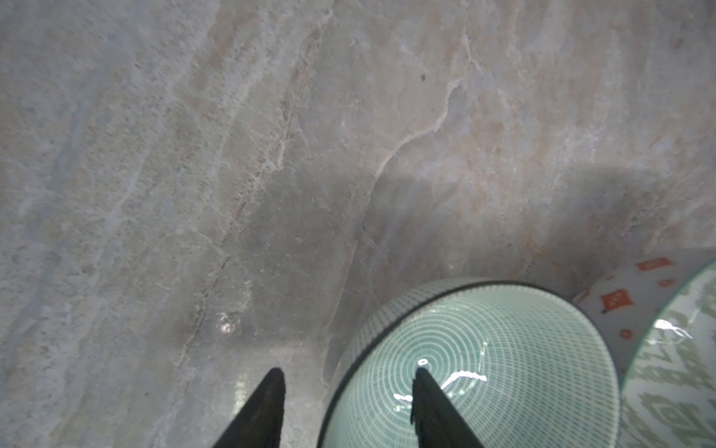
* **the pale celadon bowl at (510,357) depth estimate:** 0.127 m.
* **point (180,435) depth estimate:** 0.128 m.
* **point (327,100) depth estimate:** 0.124 m.
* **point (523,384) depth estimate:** 0.123 m.
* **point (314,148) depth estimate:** 0.125 m.
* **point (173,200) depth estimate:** 0.116 m.
